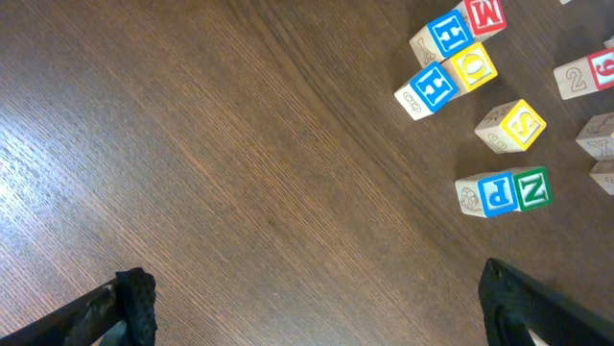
(1) Is the separation between the spot at pixel (x=257, y=27) and the camera under 40cm?
Solution: yes
(2) Is the separation between the spot at pixel (x=258, y=194) and the camera under 40cm?
Solution: yes
(3) Is the separation between the spot at pixel (x=334, y=173) and the camera under 20cm?
Solution: no
(4) Is the separation between the spot at pixel (x=337, y=163) and the camera under 50cm?
Solution: yes
(5) Is the separation between the spot at pixel (x=430, y=98) and the camera under 40cm?
Solution: yes
(6) Is the separation between the spot at pixel (x=270, y=212) and the camera under 40cm?
Solution: yes
